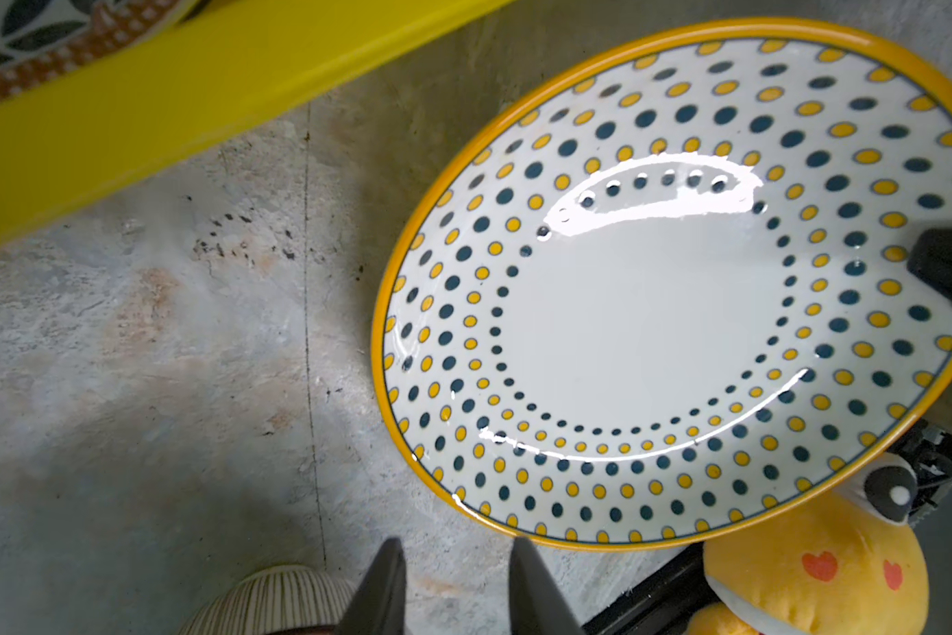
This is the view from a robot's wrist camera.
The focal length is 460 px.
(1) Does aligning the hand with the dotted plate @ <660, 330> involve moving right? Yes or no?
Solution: yes
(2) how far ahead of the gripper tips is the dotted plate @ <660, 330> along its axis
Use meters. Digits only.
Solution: 0.112
